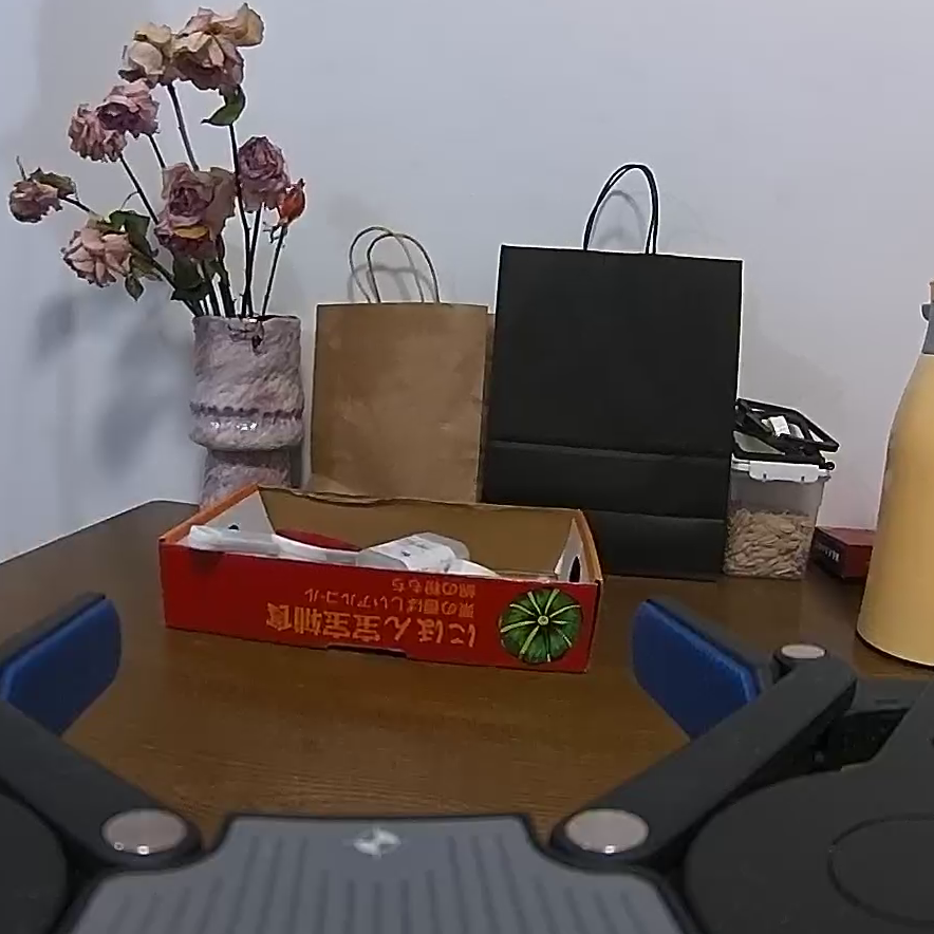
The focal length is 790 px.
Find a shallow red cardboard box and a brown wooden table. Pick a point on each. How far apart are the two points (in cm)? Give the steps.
Shallow red cardboard box: at (378, 618), depth ~ 55.2 cm
Brown wooden table: at (336, 697), depth ~ 48.8 cm
Offset across the image ~ 4.7 cm
Depth offset = 55.2 - 48.8 = 6.4 cm
Total distance = sqrt(offset across the image**2 + depth offset**2) = sqrt(4.7**2 + 6.4**2) = 7.9 cm
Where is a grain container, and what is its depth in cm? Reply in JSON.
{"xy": [769, 519], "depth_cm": 73.8}
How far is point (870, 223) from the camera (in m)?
0.769
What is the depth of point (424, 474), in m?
0.848
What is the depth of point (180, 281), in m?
0.859
